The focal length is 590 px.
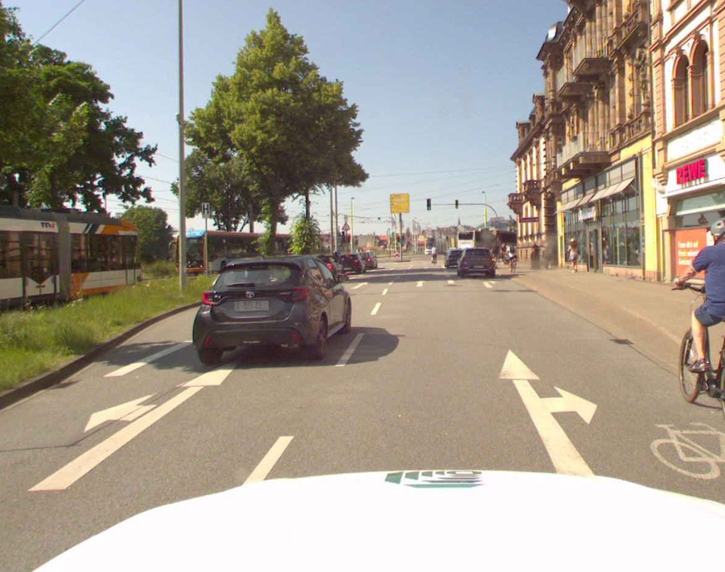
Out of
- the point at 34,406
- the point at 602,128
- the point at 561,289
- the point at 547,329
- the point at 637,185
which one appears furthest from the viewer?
the point at 602,128

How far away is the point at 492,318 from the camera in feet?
40.4

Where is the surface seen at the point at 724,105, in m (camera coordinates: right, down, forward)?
(9.77, -4.76, 14.70)

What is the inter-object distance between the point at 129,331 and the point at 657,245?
17.4m

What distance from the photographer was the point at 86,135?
1103 cm

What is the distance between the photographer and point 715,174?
15.8 meters

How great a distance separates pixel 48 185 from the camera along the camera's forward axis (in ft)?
117

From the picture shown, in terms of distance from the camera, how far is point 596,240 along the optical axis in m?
28.3

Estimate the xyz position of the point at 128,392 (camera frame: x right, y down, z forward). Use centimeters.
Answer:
(-262, 118, 725)

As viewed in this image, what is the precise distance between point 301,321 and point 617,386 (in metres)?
3.85

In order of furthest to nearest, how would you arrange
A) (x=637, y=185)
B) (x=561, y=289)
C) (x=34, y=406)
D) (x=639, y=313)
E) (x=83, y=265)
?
(x=83, y=265), (x=637, y=185), (x=561, y=289), (x=639, y=313), (x=34, y=406)

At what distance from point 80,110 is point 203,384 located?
21.0 ft

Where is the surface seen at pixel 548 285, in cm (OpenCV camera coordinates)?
(703, -2, 2157)

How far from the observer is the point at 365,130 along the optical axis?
31117 mm

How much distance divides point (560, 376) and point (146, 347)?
24.2 ft

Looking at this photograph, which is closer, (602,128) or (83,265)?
(83,265)

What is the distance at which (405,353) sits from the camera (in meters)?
8.58

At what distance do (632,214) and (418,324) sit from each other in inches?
590

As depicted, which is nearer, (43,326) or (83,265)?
(43,326)

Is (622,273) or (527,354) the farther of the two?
(622,273)

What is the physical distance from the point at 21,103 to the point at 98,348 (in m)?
4.09

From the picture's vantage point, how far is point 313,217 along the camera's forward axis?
4156cm

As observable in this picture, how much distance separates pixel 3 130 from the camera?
32.4 ft
